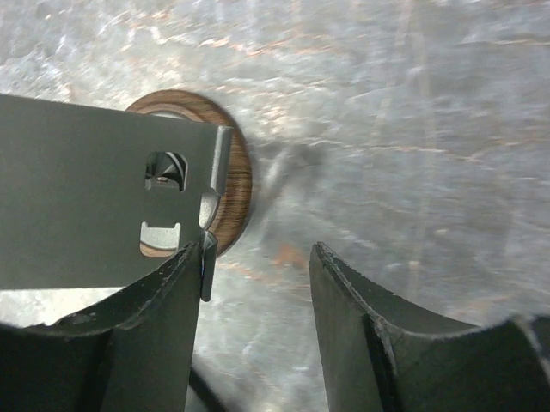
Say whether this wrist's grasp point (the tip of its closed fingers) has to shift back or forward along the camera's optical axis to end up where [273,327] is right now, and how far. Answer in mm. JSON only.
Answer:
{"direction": "forward", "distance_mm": 34}

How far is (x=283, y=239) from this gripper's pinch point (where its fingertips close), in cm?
3.0

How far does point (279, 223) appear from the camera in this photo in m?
0.18

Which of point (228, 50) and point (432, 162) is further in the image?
point (228, 50)

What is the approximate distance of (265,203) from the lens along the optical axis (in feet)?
0.59

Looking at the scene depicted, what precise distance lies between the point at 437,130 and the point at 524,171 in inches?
1.31

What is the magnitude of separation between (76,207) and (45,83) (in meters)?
0.15

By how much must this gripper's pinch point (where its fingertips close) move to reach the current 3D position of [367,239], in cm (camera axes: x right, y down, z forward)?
(4.8, -0.3, 1.2)

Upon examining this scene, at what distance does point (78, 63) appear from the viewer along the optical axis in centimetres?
21.7

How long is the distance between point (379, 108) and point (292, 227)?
0.211 feet

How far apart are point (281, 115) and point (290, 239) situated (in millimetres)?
58

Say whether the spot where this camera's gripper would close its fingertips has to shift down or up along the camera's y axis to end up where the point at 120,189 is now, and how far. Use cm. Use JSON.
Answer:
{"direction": "up", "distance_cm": 2.3}

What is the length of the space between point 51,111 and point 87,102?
11.7 centimetres

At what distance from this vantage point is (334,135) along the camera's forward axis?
0.16 m

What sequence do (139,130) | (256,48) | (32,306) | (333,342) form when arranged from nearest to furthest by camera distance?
(333,342)
(139,130)
(256,48)
(32,306)

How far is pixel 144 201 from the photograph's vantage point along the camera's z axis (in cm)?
13.4

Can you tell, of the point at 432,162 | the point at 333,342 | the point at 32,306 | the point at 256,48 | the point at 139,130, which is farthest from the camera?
the point at 32,306

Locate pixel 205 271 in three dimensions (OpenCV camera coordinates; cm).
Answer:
(-2.7, 2.5, 14.3)

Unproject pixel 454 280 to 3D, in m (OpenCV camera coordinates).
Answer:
(0.071, 0.030, 0.150)

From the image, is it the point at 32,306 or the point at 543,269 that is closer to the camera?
the point at 543,269

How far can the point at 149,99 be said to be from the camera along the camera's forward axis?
0.638ft

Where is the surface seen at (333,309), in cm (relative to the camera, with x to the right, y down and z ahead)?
(1.6, 2.8, 10.0)

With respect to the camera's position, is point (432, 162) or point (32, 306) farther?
point (32, 306)

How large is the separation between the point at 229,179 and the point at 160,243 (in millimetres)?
45

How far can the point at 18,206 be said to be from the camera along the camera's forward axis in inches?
4.52

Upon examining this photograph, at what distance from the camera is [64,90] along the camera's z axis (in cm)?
22.3

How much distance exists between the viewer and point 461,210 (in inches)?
5.78
